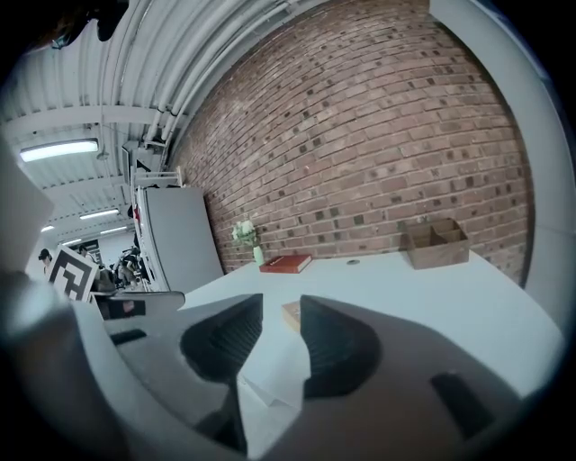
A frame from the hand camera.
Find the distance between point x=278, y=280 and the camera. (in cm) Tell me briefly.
Measured from the camera, point x=278, y=280 is 57.1 centimeters away.
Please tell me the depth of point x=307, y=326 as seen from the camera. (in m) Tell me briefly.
Measured from the camera, point x=307, y=326 is 0.094 meters away.
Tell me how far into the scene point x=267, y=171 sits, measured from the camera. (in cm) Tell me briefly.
Point x=267, y=171 lies at roughly 76.9 centimeters from the camera.
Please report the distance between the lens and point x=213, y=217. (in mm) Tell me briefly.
In camera coordinates, point x=213, y=217 has a depth of 1189 millimeters.
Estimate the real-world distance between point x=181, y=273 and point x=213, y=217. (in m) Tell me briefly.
The distance from point x=181, y=273 to point x=213, y=217 is 0.564 meters.
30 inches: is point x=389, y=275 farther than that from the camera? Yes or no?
No
